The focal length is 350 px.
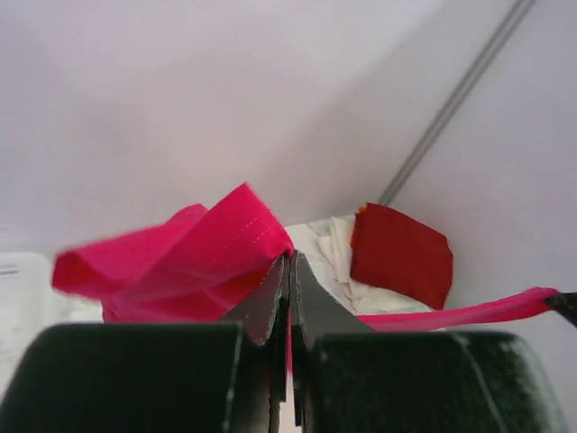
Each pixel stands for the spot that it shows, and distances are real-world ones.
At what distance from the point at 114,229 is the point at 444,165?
78.8 cm

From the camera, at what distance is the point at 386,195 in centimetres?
106.4

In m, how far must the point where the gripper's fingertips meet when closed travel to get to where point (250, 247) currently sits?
0.018

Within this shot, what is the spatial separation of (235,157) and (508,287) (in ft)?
2.236

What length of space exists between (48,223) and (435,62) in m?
0.802

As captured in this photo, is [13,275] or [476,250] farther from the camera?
[476,250]

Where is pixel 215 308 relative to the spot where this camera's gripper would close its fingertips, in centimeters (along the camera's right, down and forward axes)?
(-3.2, 2.0, 0.3)

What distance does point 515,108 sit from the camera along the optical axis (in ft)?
2.483

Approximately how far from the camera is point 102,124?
511mm

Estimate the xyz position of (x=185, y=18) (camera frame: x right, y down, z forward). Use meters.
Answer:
(-0.142, -0.260, 0.457)

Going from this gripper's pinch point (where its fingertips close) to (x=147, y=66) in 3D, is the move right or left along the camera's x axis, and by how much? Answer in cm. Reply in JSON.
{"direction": "left", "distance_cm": 19.8}

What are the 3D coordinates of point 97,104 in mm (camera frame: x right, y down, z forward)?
(-272, -158, 486)

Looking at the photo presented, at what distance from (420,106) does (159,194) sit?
61.4 cm

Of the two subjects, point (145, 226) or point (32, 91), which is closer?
point (32, 91)

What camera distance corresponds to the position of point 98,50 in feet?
1.438

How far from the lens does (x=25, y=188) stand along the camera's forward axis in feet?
1.739

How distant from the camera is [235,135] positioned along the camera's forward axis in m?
0.643

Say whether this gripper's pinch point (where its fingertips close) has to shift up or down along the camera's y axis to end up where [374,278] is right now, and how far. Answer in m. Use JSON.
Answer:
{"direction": "down", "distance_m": 0.116}

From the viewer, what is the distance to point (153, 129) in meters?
0.557

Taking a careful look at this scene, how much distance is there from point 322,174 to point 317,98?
8.86 inches

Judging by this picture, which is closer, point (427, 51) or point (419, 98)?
point (427, 51)

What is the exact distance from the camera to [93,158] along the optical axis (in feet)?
1.789

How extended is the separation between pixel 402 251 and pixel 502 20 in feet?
1.751

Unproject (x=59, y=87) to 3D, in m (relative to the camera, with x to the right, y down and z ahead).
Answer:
(-0.300, -0.168, 0.448)

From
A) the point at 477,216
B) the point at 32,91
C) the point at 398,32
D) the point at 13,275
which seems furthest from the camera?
the point at 477,216

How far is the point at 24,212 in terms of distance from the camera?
1.838ft

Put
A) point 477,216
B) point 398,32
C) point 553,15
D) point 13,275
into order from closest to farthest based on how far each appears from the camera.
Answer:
point 13,275 < point 398,32 < point 553,15 < point 477,216
